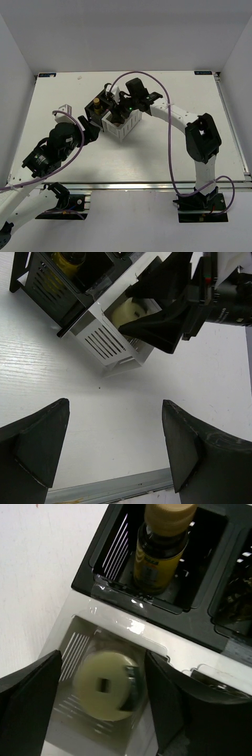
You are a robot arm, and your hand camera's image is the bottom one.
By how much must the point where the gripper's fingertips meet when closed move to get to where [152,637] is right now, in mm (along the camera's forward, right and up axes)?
(-2, 35, 14)

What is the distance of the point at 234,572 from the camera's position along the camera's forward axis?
158 millimetres

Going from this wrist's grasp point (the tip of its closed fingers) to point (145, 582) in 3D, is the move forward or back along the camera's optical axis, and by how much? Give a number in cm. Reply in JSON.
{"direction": "forward", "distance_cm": 6.4}

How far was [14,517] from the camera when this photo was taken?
0.294m

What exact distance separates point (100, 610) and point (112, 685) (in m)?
0.053

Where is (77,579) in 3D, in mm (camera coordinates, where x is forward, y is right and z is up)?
(150, -36, 37)

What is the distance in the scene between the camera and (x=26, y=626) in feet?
0.913

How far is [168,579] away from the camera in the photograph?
0.208 metres

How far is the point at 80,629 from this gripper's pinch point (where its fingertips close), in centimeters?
3.6

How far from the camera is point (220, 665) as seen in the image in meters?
0.143

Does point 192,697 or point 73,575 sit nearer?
point 192,697

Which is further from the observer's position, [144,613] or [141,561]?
[141,561]

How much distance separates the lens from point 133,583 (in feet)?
0.810

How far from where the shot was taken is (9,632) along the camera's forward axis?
0.277 meters

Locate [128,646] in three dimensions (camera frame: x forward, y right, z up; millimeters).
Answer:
(154, 2, -12)

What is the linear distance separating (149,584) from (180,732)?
0.162 meters

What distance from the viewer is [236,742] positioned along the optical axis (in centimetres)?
4.9

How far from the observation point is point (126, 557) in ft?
0.773

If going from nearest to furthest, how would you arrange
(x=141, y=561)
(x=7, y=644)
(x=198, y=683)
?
1. (x=198, y=683)
2. (x=141, y=561)
3. (x=7, y=644)

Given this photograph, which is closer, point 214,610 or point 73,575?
point 214,610

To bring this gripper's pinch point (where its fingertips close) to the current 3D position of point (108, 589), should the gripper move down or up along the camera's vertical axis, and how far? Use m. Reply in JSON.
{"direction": "up", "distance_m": 0.048}

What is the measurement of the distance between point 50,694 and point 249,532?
0.176 meters

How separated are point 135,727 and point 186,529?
0.133 metres

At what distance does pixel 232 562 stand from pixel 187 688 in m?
0.110

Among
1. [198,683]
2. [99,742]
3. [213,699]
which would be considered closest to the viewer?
[213,699]

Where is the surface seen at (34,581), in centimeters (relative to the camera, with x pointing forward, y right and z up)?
(28.4, -13.1, 7.0)
